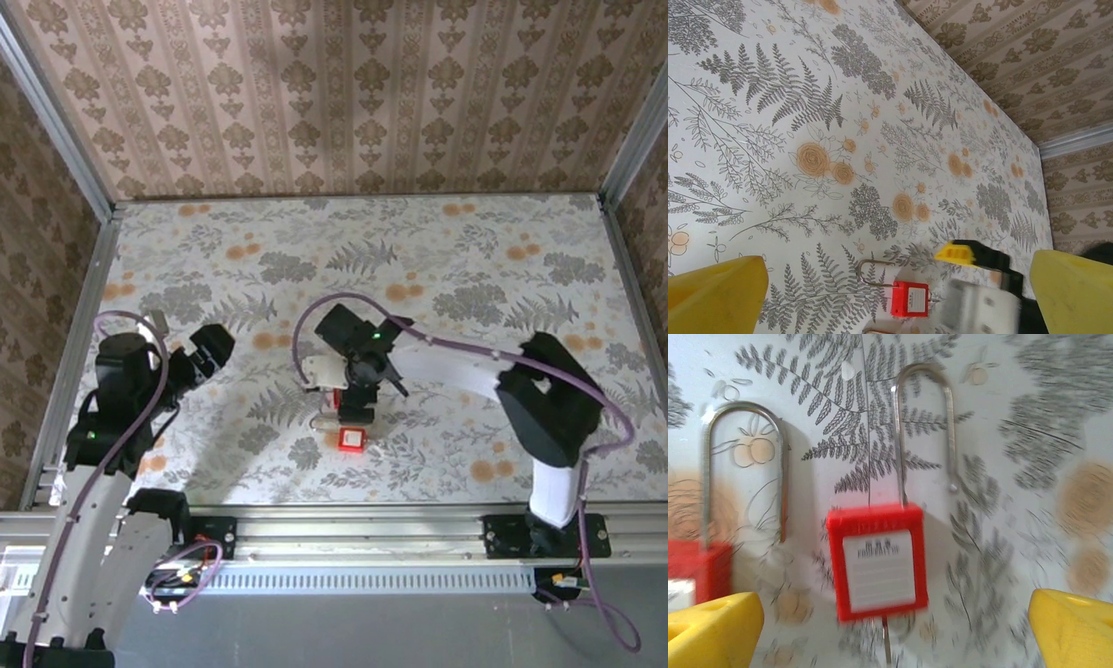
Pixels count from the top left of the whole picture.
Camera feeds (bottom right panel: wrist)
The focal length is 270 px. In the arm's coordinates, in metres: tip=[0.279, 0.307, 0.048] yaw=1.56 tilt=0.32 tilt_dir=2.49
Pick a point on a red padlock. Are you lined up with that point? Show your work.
Red padlock: at (879, 560)
Spot straight below the gripper: (886, 580)
Error right in the image: about -0.003 m
Error up in the image: about 0.008 m
Image right, in the arm's axes = (cos(yaw), sin(yaw)) = (cos(1.56), sin(1.56)) = (0.011, 1.000)
Image up, in the arm's axes = (-sin(yaw), cos(yaw)) = (-1.000, 0.011)
Move = error right * image right + error up * image up = -0.003 * (0.011, 1.000) + 0.008 * (-1.000, 0.011) = (-0.008, -0.003) m
Goal = tip + move = (0.279, 0.307) + (-0.008, -0.003) = (0.271, 0.304) m
Length of the move = sqrt((-0.008)^2 + (-0.003)^2) = 0.009 m
Lined up (within 0.02 m)? 0.009 < 0.02, so yes
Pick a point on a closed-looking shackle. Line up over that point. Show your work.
Closed-looking shackle: at (741, 466)
Spot straight below the gripper: (886, 580)
Error right in the image: about -0.058 m
Error up in the image: about 0.046 m
Image right, in the arm's axes = (cos(yaw), sin(yaw)) = (cos(1.56), sin(1.56)) = (0.011, 1.000)
Image up, in the arm's axes = (-sin(yaw), cos(yaw)) = (-1.000, 0.011)
Move = error right * image right + error up * image up = -0.058 * (0.011, 1.000) + 0.046 * (-1.000, 0.011) = (-0.047, -0.057) m
Goal = tip + move = (0.279, 0.307) + (-0.047, -0.057) = (0.232, 0.250) m
Length of the move = sqrt((-0.047)^2 + (-0.057)^2) = 0.074 m
Lined up already (within 0.02 m)? 0.074 >= 0.02, so no
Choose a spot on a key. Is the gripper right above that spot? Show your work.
Key: at (885, 646)
Spot straight below the gripper: (886, 580)
Error right in the image: about 0.003 m
Error up in the image: about -0.048 m
Image right, in the arm's axes = (cos(yaw), sin(yaw)) = (cos(1.56), sin(1.56)) = (0.011, 1.000)
Image up, in the arm's axes = (-sin(yaw), cos(yaw)) = (-1.000, 0.011)
Move = error right * image right + error up * image up = 0.003 * (0.011, 1.000) + (-0.048) * (-1.000, 0.011) = (0.048, 0.002) m
Goal = tip + move = (0.279, 0.307) + (0.048, 0.002) = (0.327, 0.309) m
Length of the move = sqrt(0.048^2 + 0.002^2) = 0.048 m
Lined up (within 0.02 m)? 0.048 >= 0.02, so no
